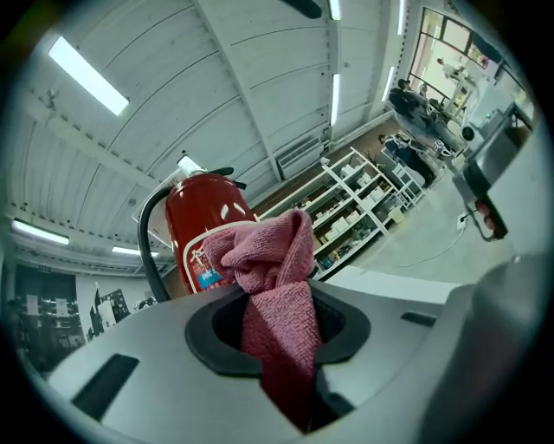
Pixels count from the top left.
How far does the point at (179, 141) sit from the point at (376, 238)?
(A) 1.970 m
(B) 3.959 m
(B)
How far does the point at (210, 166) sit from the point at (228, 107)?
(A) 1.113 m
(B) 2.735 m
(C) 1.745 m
(A)
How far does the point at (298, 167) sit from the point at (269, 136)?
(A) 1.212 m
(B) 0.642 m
(A)
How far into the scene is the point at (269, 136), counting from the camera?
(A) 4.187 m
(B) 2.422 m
(B)
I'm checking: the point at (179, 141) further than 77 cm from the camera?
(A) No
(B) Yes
(B)
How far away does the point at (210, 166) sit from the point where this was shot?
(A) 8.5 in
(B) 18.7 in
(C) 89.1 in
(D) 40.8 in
(C)
